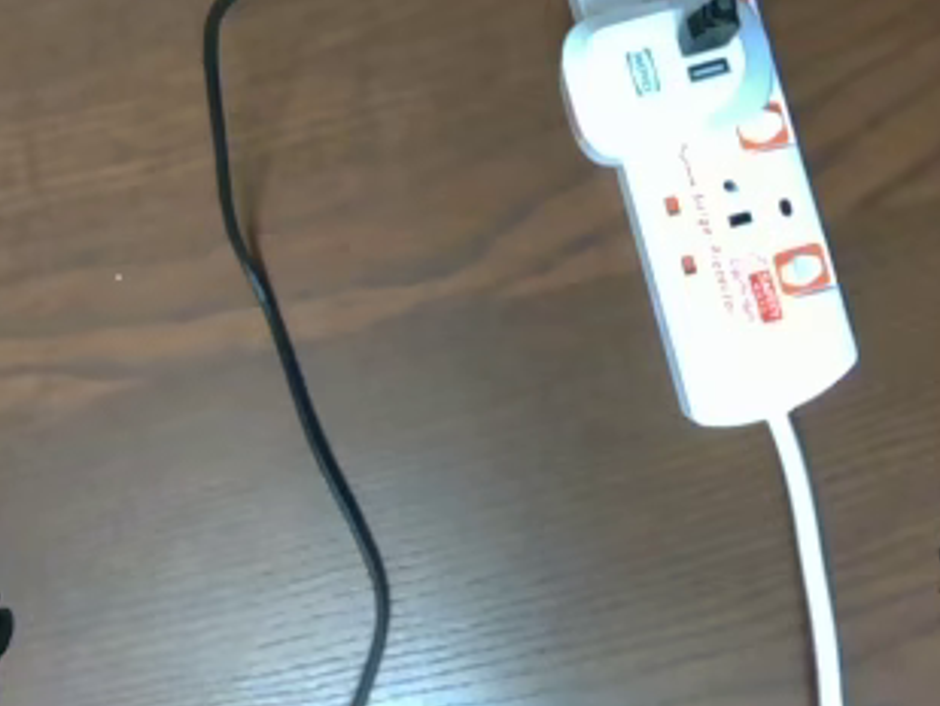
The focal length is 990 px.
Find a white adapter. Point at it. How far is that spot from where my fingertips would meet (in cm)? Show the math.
Where the fingertips would meet: at (435, 603), depth ≈ 9.5 cm
White adapter: at (679, 111), depth ≈ 33.0 cm
Ahead = object depth - fingertip depth = 33.0 - 9.5 = 23.5 cm
Right of the fingertips ≈ 8.1 cm
Down from the fingertips ≈ -7.8 cm
Straight-line distance = sqrt(ahead^2 + right^2 + down^2) = sqrt(23.5^2 + 8.1^2 + (-7.8)^2) = 26.1 cm
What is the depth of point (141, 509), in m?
0.39
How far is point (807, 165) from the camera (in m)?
0.38
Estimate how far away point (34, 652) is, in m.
0.39
